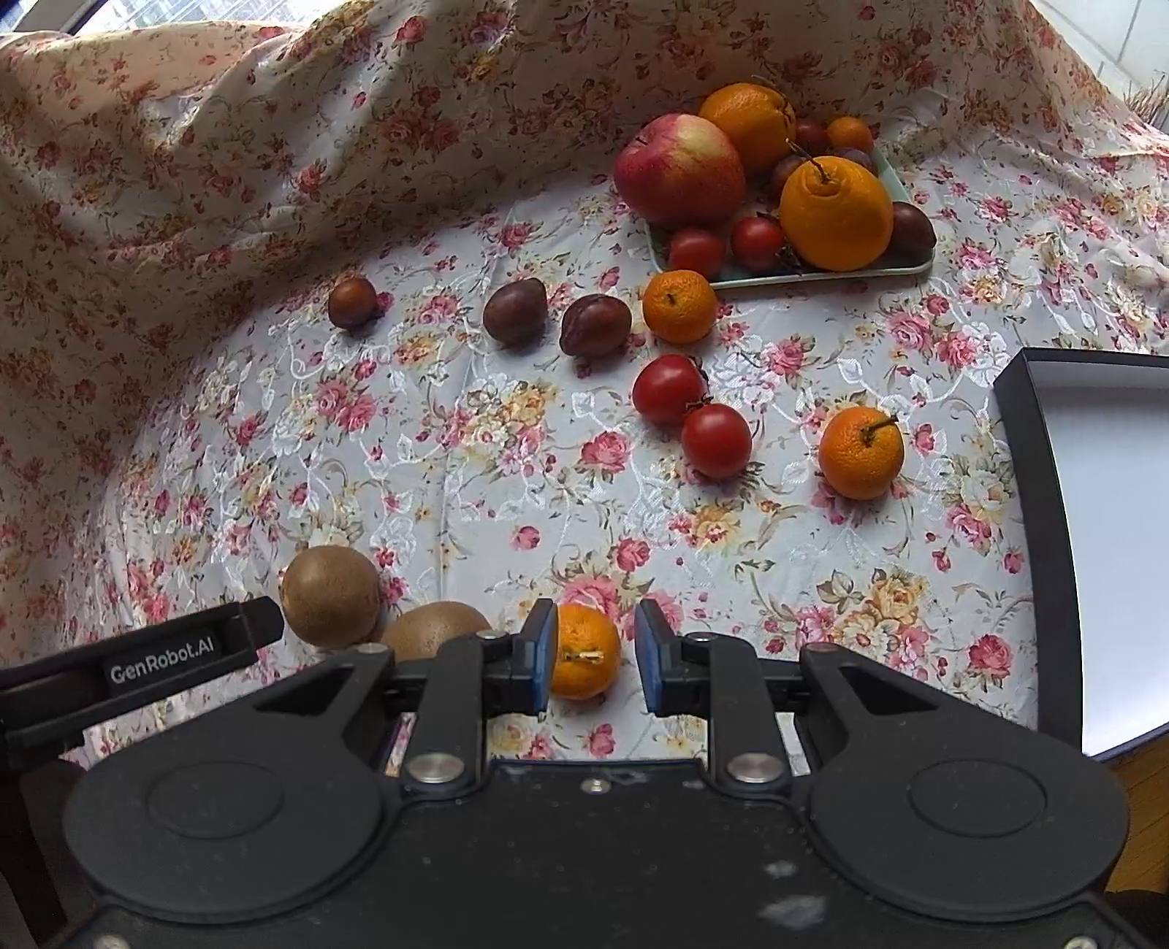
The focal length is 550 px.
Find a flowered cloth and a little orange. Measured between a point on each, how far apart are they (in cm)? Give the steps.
Flowered cloth: at (192, 182), depth ≈ 28.6 cm
Little orange: at (679, 304), depth ≈ 27.0 cm
Difference in the image plane ≈ 38.4 cm
Depth difference = 28.6 − 27.0 = 1.6 cm
Total distance = √(difference in the image plane² + depth difference²) = √(38.4² + 1.6²) = 38.4 cm
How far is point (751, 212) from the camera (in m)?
0.318
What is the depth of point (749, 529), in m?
0.254
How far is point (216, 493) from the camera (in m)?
0.328
